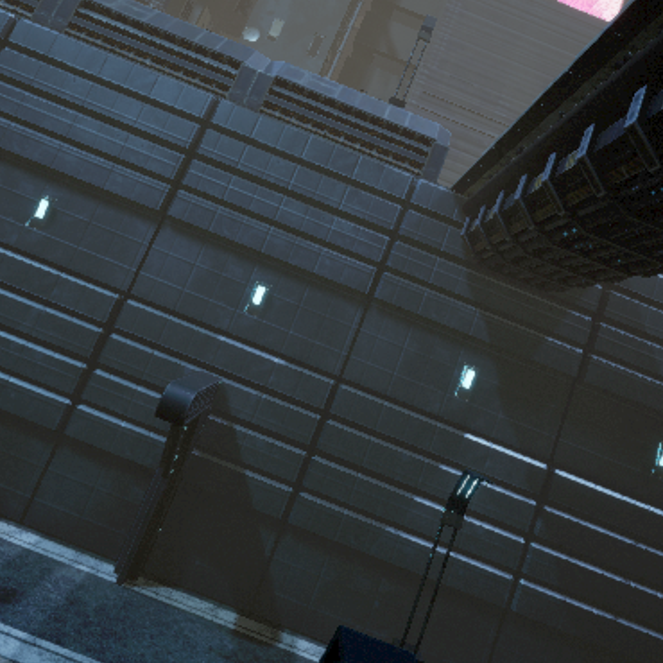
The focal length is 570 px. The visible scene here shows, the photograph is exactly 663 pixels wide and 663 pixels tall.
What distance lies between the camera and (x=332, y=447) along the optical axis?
15.3m

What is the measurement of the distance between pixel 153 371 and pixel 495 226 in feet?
30.5

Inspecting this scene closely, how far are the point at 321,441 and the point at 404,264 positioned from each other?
5076mm

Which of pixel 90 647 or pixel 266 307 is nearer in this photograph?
pixel 90 647

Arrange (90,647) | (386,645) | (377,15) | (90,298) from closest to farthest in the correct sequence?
(386,645)
(90,647)
(90,298)
(377,15)

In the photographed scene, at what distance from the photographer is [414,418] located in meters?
15.4

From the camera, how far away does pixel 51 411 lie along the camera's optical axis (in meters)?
15.1

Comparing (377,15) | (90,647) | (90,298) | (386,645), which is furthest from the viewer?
(377,15)

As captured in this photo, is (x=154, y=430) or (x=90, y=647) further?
(x=154, y=430)

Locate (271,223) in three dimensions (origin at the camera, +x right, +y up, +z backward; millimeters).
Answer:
(-1613, 3012, -15356)

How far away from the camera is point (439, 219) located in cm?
1567

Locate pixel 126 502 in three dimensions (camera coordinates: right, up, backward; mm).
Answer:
(-5047, -4068, -15339)

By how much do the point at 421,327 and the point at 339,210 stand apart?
388 cm

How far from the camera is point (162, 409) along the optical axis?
456 inches

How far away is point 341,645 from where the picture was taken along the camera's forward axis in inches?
102

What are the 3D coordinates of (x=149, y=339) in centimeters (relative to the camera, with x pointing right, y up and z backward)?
(-464, -9, -1514)

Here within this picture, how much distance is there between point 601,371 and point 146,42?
15.9 metres

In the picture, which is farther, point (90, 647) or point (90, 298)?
point (90, 298)

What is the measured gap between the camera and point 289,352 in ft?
50.9

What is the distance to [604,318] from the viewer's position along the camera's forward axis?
15685 millimetres

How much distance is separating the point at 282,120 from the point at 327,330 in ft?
20.0

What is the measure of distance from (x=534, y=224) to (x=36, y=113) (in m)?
13.2

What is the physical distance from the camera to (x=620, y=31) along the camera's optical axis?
7.10 m
